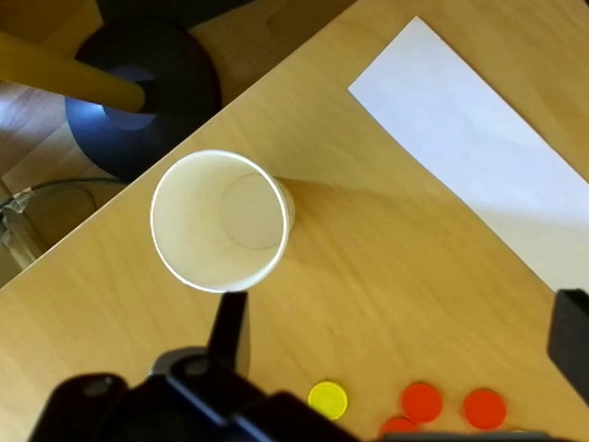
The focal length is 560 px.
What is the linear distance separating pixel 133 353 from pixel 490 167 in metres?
0.338

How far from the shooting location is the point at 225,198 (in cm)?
46.7

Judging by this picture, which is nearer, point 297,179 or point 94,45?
point 297,179

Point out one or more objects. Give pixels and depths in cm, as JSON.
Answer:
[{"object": "paper cup", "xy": [220, 221], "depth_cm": 46.9}]

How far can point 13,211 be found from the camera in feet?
4.629

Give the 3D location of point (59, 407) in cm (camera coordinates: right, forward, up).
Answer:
(-4.2, 10.0, -3.3)

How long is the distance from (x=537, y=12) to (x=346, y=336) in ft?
0.933

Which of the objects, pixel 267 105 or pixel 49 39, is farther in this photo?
pixel 49 39

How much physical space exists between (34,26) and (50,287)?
1115 millimetres

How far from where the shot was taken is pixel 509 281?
42.9 centimetres

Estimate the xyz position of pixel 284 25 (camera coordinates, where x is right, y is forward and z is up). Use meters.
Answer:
(-0.022, 1.290, 0.440)

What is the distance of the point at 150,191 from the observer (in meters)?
0.480

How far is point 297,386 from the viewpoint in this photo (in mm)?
467

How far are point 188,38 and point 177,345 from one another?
3.158 ft

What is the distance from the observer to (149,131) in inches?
51.56

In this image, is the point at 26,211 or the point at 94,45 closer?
the point at 94,45

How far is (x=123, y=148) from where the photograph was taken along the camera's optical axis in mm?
1329

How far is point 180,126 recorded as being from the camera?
4.254 ft
